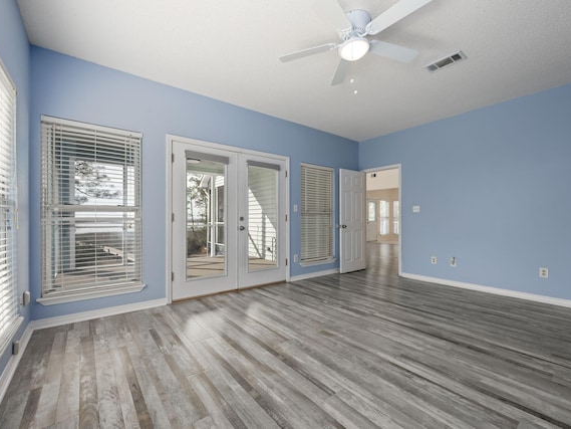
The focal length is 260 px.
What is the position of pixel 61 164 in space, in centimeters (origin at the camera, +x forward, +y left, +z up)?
(260, 230, 52)

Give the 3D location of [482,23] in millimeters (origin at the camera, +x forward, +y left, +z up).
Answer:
(2310, -1688, 1644)

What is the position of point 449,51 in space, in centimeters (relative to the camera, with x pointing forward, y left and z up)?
(271, -165, 165)

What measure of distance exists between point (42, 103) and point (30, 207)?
1.03m

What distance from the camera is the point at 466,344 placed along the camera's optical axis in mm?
2330

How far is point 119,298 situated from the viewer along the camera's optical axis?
2914 mm

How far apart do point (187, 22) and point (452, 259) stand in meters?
4.89

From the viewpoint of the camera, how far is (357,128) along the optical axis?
197 inches

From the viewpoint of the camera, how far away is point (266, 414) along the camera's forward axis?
1453 millimetres

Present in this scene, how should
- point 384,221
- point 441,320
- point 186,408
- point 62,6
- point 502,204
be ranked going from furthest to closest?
point 384,221 → point 502,204 → point 441,320 → point 62,6 → point 186,408

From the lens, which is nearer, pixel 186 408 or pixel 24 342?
pixel 186 408

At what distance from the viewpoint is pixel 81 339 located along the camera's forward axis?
229 cm

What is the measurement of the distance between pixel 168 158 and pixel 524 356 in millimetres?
3992

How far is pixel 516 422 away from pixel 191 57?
3773 mm

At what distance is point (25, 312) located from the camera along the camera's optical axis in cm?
224

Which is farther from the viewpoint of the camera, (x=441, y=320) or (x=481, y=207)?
(x=481, y=207)

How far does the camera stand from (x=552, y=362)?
2067 millimetres

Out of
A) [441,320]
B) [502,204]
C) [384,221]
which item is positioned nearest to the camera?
[441,320]

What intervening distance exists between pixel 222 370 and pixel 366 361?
3.56ft

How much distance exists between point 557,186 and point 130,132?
5.43 meters

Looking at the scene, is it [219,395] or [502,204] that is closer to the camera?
[219,395]

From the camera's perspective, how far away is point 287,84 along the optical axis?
3309 mm

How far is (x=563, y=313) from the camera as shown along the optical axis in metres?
3.15
